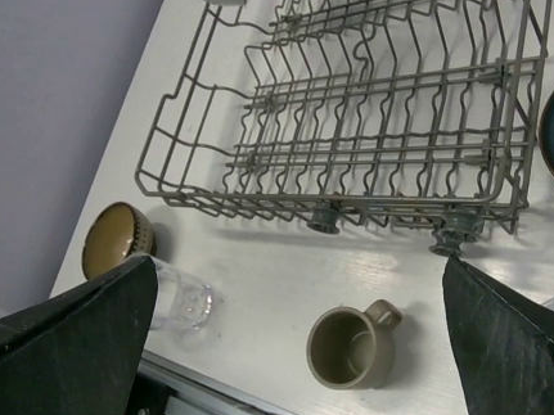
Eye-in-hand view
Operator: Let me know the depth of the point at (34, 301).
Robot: 87.0 cm
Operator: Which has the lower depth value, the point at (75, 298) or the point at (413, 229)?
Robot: the point at (75, 298)
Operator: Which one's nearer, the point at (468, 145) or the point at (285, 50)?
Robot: the point at (468, 145)
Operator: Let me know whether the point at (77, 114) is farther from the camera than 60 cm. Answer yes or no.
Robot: yes
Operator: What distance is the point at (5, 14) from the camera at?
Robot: 81.2 cm
